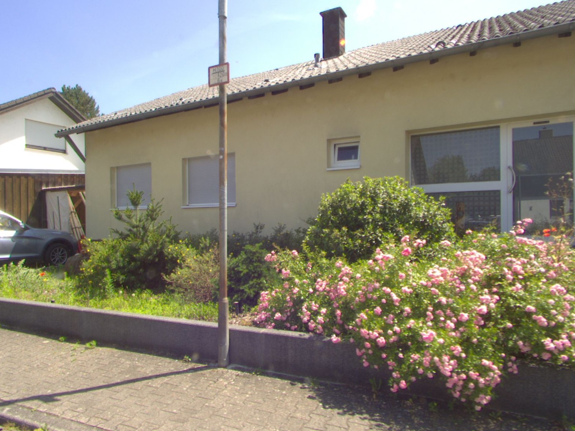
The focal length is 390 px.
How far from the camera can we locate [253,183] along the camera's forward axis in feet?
28.8

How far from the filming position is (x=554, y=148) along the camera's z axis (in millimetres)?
6780

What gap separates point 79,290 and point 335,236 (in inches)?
200

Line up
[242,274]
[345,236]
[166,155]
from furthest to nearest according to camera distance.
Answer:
[166,155], [242,274], [345,236]

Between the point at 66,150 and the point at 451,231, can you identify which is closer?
the point at 451,231

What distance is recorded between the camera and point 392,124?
7.43m

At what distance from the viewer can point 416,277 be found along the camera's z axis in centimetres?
354

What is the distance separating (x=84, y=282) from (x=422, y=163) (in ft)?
22.5

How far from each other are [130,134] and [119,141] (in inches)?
19.5

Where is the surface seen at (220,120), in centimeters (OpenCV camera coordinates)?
(-68, -91, 383)

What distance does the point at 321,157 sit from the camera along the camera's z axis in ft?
26.3

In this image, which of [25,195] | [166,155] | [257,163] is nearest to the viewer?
[257,163]

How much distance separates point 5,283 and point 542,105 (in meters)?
8.95

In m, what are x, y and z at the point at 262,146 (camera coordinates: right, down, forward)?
(-0.57, -1.48, 8.66)

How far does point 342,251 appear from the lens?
463 cm

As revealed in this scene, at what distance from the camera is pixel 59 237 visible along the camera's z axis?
10310 millimetres

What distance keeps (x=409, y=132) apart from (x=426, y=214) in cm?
310

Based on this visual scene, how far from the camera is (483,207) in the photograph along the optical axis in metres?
7.17

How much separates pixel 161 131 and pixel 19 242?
4635 mm

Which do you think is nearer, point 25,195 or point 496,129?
point 496,129

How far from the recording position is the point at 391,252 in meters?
4.28

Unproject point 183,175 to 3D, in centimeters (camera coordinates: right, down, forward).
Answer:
(-268, -100, 975)
